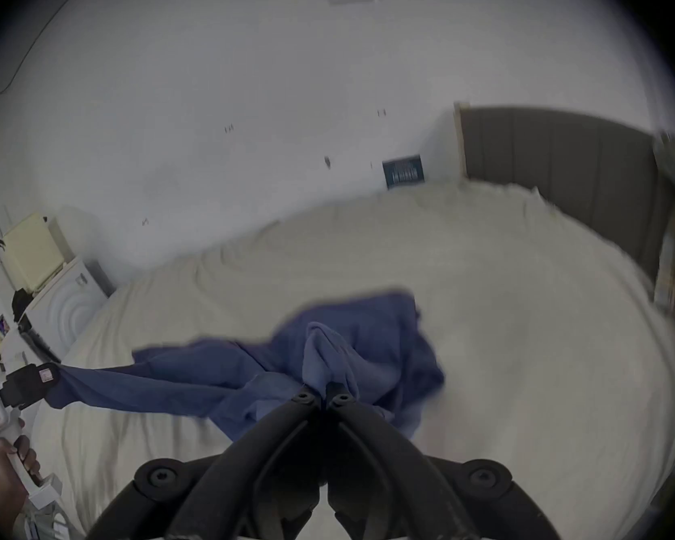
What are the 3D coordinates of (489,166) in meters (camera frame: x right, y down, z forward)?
(0.527, -0.364, 0.637)

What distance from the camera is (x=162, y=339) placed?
411 mm

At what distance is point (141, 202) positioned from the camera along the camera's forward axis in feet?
2.759

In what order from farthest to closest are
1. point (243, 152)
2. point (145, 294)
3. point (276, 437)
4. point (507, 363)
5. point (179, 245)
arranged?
point (179, 245), point (243, 152), point (145, 294), point (507, 363), point (276, 437)

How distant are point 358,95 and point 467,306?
33.98 inches

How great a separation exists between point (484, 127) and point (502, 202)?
1.055 feet

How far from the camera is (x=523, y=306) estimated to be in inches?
10.10

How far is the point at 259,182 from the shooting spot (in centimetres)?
89.0

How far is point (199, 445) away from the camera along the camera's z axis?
0.680 ft

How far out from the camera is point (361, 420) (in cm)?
7.3

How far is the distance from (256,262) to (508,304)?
0.578 meters

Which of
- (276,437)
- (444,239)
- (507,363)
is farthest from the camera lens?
(444,239)

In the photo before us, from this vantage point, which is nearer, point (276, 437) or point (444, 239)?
point (276, 437)

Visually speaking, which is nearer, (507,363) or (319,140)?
(507,363)

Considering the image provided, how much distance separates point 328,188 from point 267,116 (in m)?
0.396

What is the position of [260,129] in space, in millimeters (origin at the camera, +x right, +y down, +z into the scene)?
(-296, -565, 775)

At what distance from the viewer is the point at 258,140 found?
0.798m

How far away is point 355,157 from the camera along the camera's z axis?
2.857 ft

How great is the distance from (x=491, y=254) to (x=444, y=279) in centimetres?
11.4

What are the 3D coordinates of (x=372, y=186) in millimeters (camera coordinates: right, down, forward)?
(150, -358, 938)

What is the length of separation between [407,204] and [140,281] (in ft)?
3.971

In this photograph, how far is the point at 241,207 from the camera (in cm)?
93.4

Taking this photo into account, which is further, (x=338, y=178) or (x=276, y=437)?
(x=338, y=178)
